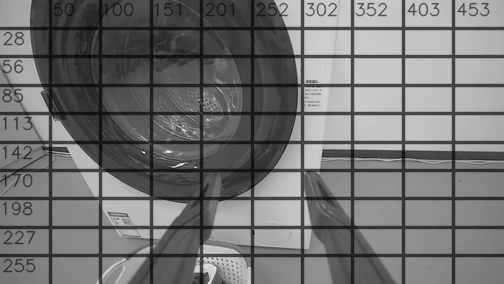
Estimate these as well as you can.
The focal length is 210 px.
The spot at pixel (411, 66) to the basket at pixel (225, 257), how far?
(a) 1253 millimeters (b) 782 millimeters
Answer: (b)
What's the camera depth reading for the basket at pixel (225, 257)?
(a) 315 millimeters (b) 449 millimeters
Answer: (b)
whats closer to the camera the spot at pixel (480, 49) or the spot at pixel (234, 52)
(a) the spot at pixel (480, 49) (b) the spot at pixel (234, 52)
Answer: (b)
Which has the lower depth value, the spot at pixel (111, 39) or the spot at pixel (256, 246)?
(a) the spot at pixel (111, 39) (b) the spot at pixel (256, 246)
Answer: (a)
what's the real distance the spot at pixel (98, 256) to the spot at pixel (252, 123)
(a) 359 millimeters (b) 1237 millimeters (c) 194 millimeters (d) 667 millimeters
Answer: (d)
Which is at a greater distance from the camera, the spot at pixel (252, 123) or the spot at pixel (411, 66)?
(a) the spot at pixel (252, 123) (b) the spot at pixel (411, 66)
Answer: (b)
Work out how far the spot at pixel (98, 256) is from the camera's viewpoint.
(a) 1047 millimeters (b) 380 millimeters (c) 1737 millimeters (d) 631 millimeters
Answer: (d)
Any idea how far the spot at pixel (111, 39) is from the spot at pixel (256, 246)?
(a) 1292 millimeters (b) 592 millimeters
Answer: (b)
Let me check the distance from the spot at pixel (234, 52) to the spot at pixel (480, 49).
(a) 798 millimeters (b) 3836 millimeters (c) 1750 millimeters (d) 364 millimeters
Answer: (a)
